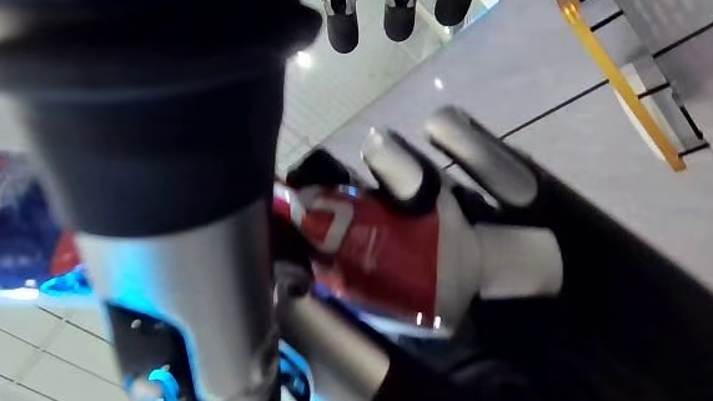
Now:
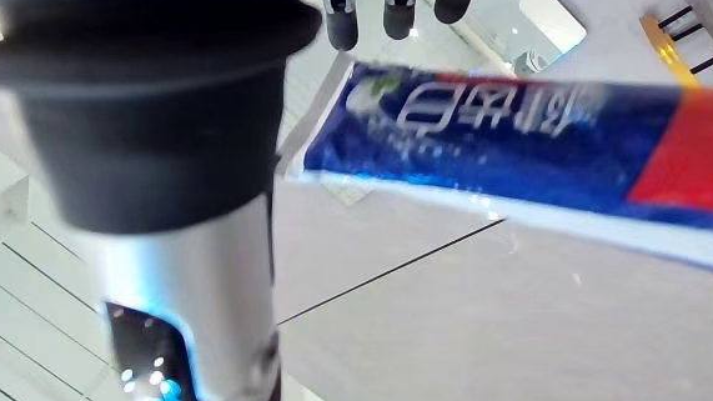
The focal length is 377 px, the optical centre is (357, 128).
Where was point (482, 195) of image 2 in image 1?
moved
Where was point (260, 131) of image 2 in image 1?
on the gripper
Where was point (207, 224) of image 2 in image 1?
on the gripper
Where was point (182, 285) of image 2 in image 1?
on the gripper
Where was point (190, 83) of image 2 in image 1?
on the gripper
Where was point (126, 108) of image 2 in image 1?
on the gripper
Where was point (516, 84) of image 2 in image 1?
moved
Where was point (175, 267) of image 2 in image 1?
on the gripper
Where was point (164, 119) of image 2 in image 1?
on the gripper
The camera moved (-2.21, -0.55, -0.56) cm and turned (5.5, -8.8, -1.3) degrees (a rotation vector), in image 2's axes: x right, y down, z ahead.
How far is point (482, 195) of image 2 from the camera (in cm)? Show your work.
Match in image 1: it moved, so can't triangulate
Estimated depth ≈ 11.4 cm
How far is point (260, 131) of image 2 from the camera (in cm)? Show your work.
Match in image 1: it moves with the camera, so can't triangulate
Estimated depth ≈ 6.9 cm
